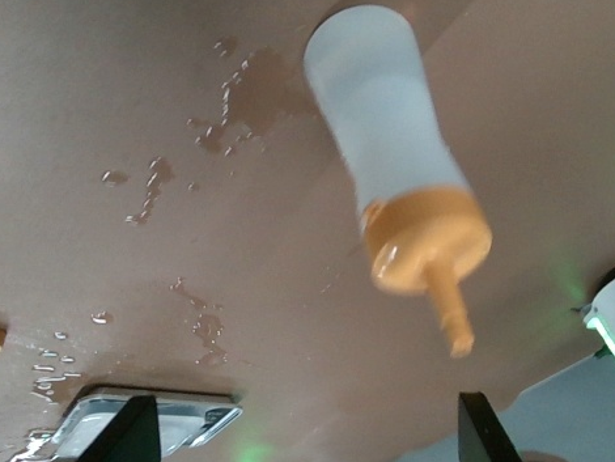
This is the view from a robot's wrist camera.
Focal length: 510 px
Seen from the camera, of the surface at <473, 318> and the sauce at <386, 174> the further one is the surface at <473, 318>.
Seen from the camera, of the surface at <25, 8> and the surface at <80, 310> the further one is the surface at <80, 310>.
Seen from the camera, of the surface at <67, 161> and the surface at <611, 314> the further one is the surface at <611, 314>.
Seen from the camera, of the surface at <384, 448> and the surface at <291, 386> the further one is the surface at <384, 448>.
